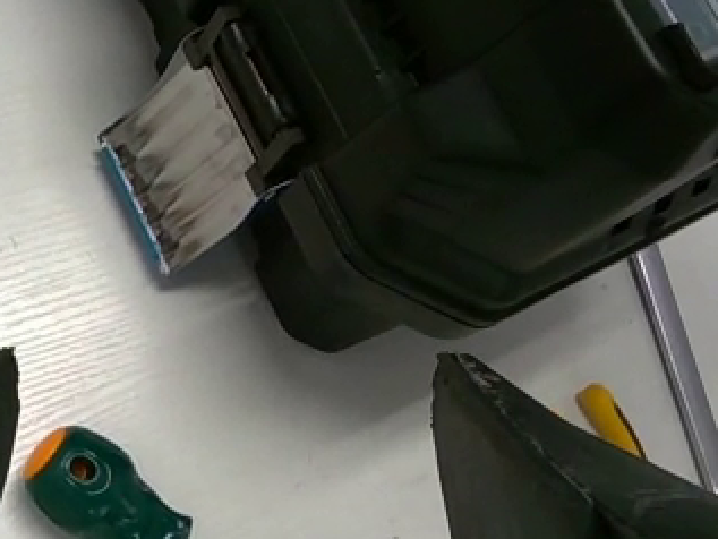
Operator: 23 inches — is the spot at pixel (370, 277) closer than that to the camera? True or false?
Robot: True
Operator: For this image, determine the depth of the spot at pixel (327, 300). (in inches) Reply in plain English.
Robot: The distance from the camera to the spot at pixel (327, 300) is 13.6 inches.
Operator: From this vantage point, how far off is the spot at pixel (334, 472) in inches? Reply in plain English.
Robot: By my estimate, the spot at pixel (334, 472) is 14.4 inches from the camera.
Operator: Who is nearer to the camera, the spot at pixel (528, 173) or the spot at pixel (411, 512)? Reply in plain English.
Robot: Of the spot at pixel (528, 173) and the spot at pixel (411, 512), the shallower in depth is the spot at pixel (528, 173).
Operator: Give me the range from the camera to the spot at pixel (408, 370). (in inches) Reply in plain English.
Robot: Measured from the camera, the spot at pixel (408, 370) is 15.8 inches away.
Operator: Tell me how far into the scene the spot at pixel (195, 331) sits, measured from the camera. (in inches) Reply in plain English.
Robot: Relative to the camera, the spot at pixel (195, 331) sits at a depth of 14.0 inches.
